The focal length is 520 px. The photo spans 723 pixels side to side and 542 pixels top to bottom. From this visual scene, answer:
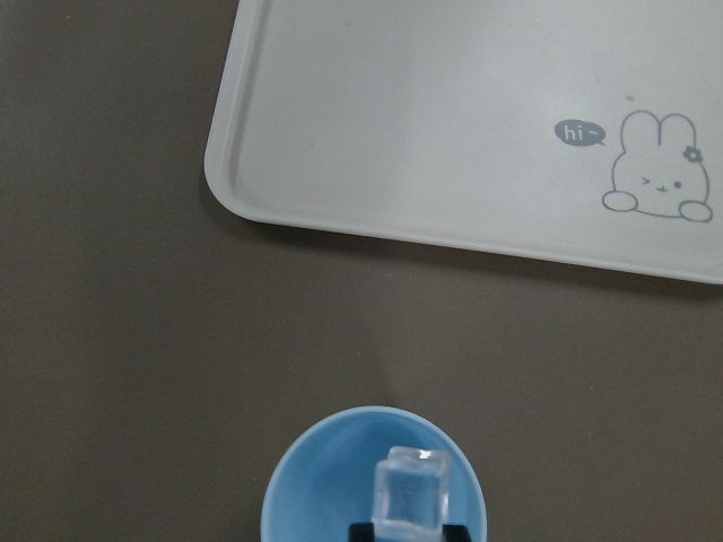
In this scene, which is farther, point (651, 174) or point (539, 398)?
point (651, 174)

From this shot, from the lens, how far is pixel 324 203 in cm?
28.7

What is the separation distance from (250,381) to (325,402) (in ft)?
0.133

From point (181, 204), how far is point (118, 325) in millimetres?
73

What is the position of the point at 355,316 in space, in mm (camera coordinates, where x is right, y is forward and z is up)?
(-4, 274, -25)

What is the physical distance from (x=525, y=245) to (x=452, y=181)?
53 mm

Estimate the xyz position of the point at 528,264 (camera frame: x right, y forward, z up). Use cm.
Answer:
(8.8, 27.9, 0.2)

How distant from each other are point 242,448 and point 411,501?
12.7cm

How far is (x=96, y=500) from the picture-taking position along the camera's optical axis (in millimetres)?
256

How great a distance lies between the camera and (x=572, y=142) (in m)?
0.293

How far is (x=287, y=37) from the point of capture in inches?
12.17

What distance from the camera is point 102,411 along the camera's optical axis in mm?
265

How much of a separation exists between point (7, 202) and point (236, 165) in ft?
0.423

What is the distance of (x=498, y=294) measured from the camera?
0.276 meters

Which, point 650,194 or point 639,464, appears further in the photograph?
point 650,194

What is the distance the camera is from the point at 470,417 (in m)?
0.263

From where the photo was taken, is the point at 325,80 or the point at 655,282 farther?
the point at 325,80

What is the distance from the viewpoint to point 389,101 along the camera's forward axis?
0.984 feet

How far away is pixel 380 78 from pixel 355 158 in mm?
52

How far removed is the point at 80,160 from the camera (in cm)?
29.5

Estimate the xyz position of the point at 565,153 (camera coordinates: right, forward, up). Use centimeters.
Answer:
(11.3, 29.2, 6.5)
